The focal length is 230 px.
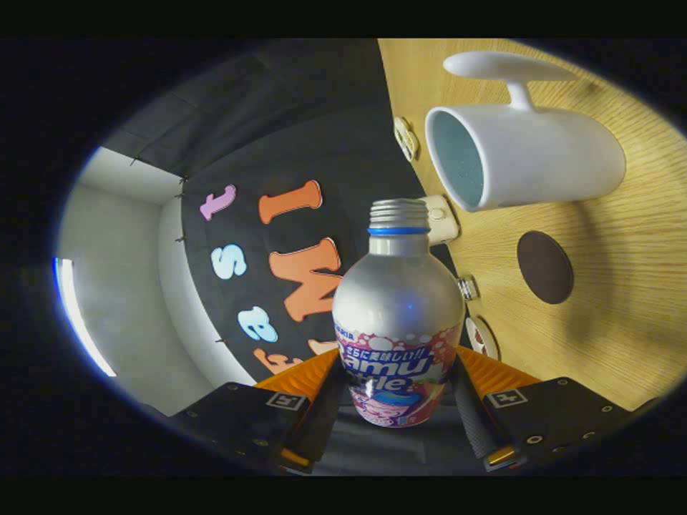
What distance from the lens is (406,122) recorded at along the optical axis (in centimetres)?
44.9

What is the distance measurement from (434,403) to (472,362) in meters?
0.042

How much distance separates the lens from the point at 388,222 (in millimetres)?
101

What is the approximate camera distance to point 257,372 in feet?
3.178

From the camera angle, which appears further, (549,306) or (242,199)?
(242,199)

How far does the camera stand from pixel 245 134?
0.827 m

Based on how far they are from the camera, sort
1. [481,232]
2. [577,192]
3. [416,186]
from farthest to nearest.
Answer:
[416,186] → [481,232] → [577,192]

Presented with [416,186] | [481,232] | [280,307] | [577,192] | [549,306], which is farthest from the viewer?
[280,307]

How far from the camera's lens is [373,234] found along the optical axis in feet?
0.350

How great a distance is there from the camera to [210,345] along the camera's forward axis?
47.32 inches

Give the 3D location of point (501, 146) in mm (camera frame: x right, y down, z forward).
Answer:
(62, -55, 71)

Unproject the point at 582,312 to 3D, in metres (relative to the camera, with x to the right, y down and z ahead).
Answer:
(0.207, 0.055, 0.119)

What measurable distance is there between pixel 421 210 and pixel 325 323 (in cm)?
82.0

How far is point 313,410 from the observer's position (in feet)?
0.256

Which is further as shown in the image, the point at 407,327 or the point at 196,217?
the point at 196,217

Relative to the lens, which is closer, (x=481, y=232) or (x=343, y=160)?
(x=481, y=232)

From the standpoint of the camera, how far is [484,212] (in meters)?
0.290

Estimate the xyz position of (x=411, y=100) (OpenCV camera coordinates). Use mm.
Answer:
(113, -362, 352)

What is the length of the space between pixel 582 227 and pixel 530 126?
109mm

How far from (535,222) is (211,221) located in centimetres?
111.9

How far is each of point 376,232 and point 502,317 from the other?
0.380 meters

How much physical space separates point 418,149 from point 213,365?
1.678 m

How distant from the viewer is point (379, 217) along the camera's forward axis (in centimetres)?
10.4
